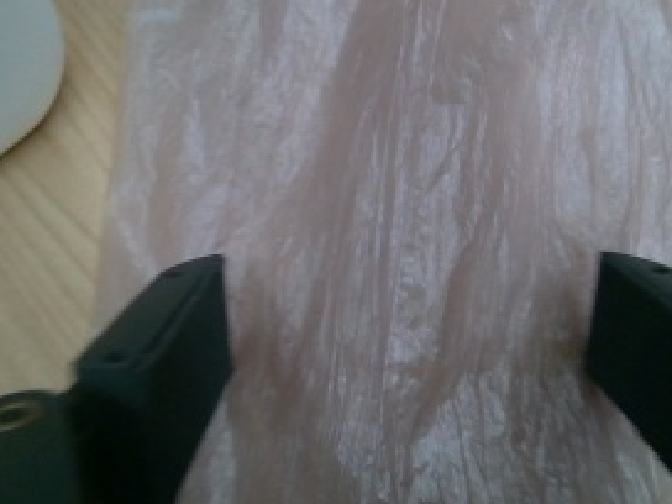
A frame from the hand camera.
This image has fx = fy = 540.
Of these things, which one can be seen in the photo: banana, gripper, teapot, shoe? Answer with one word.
Gripper
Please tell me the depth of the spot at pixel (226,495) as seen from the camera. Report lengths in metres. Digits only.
0.101
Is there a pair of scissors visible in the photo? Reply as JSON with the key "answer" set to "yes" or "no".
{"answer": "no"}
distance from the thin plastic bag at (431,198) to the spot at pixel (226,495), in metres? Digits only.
0.070
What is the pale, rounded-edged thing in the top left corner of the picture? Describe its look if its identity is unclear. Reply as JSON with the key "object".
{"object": "a smooth, pale grey-white object with a rounded edge, only partly in view"}
